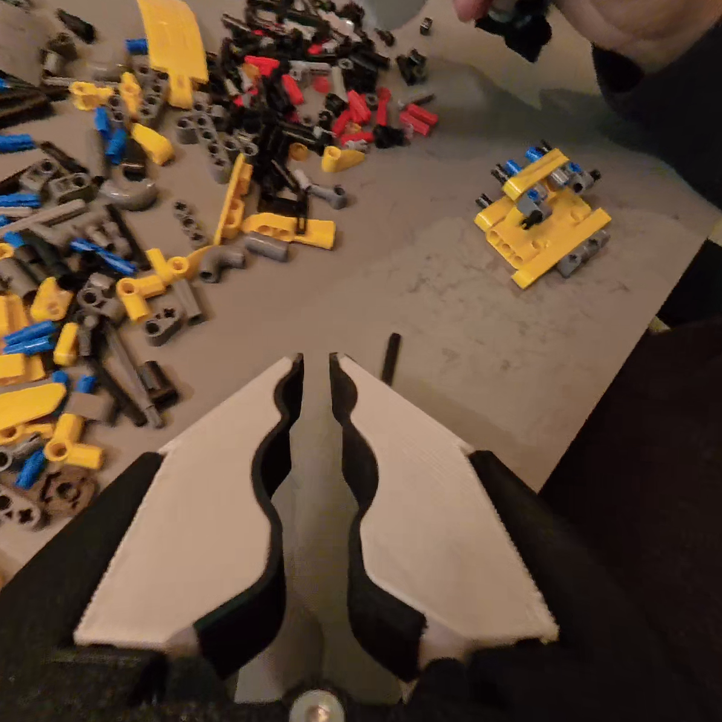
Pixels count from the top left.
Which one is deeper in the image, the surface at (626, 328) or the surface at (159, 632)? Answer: the surface at (626, 328)
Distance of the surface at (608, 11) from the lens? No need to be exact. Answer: 9 inches
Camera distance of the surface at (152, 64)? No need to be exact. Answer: 8 inches
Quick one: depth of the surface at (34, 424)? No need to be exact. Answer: 6 inches
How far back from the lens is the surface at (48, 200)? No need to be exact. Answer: 7 inches
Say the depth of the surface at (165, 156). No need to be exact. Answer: 8 inches
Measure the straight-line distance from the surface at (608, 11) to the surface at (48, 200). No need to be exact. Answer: 10 inches
